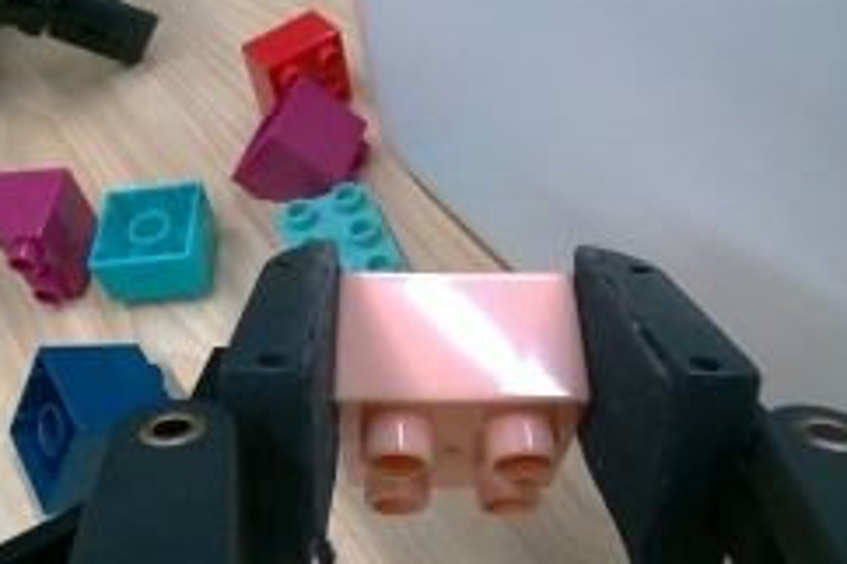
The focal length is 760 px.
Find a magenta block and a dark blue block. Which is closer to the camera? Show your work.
Magenta block: at (26, 204), depth ≈ 23.5 cm
Dark blue block: at (92, 383), depth ≈ 19.7 cm
Comparison: 19.7 < 23.5
Closer to the camera: dark blue block
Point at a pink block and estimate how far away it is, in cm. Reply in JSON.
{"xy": [460, 373], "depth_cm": 9.6}
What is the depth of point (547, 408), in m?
0.096
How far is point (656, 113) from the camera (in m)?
0.132
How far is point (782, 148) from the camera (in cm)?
11.2
